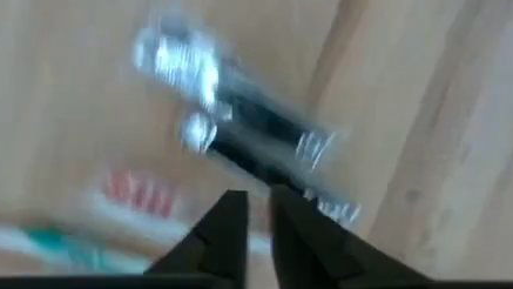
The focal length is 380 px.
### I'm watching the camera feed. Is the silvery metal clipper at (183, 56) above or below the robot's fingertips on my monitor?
In the picture, the silvery metal clipper at (183, 56) is above the robot's fingertips.

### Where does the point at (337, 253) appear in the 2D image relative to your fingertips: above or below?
In the 2D image, the point at (337, 253) is below the fingertips.

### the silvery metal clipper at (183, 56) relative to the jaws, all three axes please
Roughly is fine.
Shift 2 centimeters left, 3 centimeters up and 4 centimeters forward.

